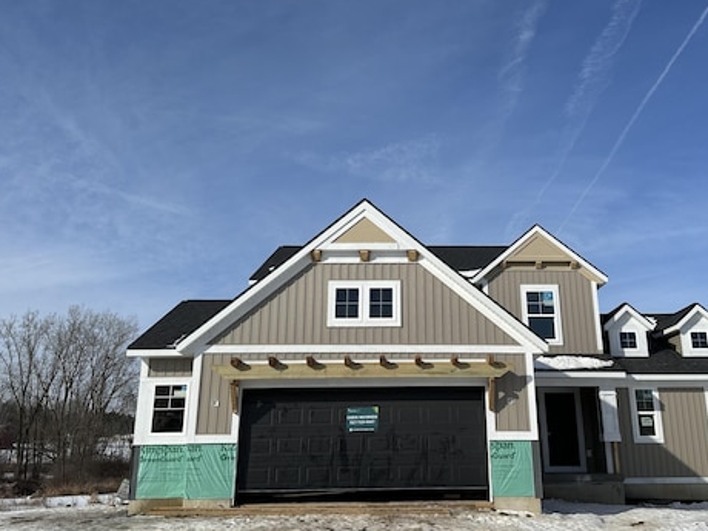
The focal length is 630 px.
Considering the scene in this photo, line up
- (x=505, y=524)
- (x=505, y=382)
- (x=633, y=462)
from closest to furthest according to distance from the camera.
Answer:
(x=505, y=524) < (x=505, y=382) < (x=633, y=462)

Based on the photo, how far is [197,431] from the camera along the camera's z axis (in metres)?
14.1

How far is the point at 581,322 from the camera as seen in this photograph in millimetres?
18599

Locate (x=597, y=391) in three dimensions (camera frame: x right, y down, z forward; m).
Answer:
(6.93, 3.60, 17.60)

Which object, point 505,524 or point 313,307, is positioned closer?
point 505,524

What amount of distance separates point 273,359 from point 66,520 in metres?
5.23

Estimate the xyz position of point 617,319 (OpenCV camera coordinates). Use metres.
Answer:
(8.33, 1.72, 19.42)

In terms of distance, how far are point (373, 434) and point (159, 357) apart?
5.31 m

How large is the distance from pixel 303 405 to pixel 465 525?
14.8 ft

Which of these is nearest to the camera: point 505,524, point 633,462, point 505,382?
point 505,524

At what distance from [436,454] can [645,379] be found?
7.84 meters

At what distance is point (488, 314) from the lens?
14.5m

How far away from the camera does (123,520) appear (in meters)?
13.2

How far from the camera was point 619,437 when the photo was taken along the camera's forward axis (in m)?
16.9

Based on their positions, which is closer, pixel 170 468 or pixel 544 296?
pixel 170 468

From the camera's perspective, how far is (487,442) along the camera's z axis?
46.1ft

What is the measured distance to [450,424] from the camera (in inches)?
566

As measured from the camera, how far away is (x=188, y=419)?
14262mm

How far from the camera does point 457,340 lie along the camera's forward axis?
47.3 ft

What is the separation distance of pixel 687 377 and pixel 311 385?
448 inches

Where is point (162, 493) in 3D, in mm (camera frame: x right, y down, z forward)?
(-4115, 4933, 14208)

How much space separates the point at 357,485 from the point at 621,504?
7.64m
